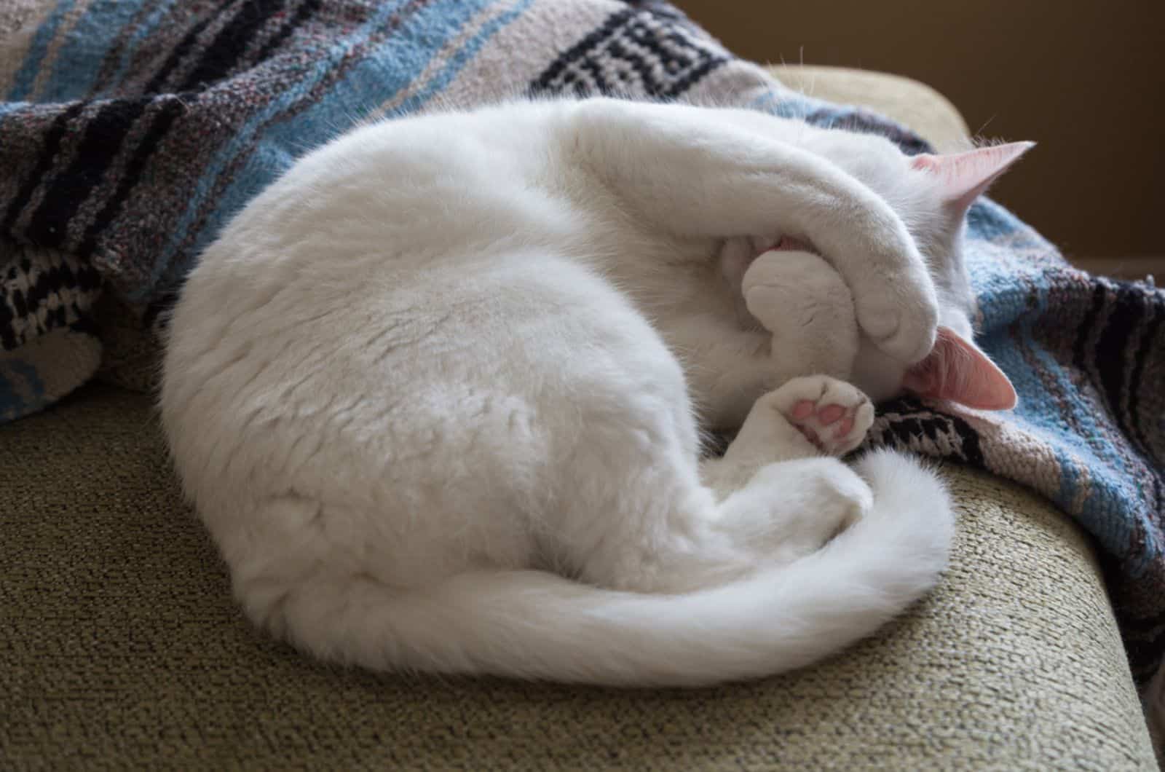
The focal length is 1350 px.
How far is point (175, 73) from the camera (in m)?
0.748
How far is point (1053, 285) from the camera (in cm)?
73.2
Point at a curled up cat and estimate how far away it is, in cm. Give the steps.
Position in the image: (580, 390)
Opposite edges: (167, 430), (976, 349)
Size in pixels = √((976 - 167)² + (430 - 349)²) = 813 px
Physical size ≈ 35.0 cm
Depth = focal length · physical size / size in pixels = 1350 · 35.0 / 813 = 58.1 cm
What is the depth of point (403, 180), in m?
0.628
